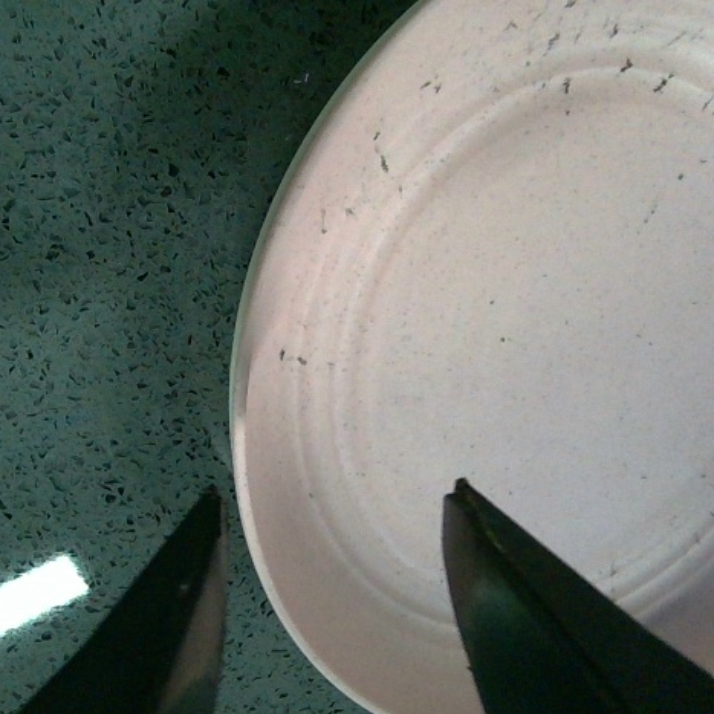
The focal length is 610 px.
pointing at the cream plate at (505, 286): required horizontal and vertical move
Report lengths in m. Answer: right: 0.055, up: 0.008
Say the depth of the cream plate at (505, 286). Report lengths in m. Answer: 0.166
